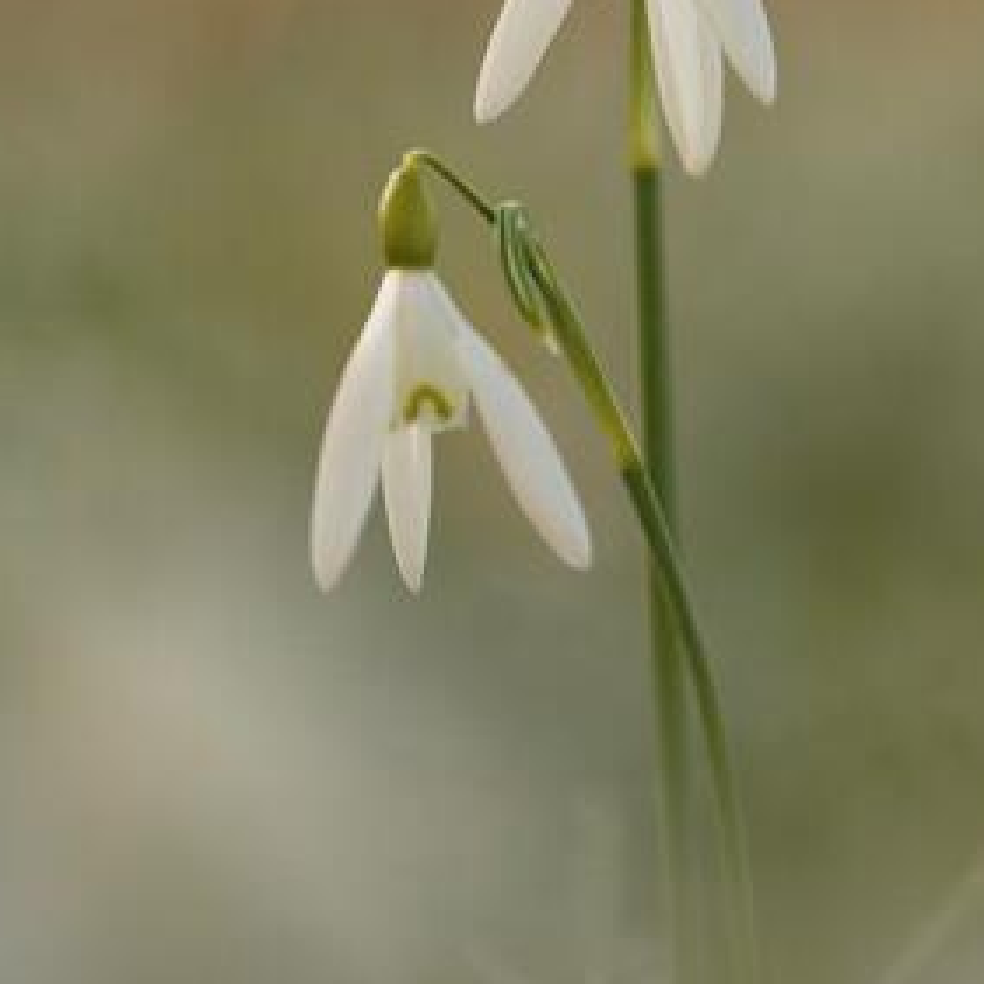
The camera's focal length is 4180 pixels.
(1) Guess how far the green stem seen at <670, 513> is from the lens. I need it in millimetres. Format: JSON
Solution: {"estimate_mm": 288}
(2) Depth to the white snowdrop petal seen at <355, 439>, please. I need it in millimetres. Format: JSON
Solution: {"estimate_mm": 282}
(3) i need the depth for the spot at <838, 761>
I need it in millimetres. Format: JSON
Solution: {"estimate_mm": 290}
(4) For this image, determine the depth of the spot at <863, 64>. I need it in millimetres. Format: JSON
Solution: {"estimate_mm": 289}
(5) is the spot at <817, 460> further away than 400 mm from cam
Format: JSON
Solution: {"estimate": false}
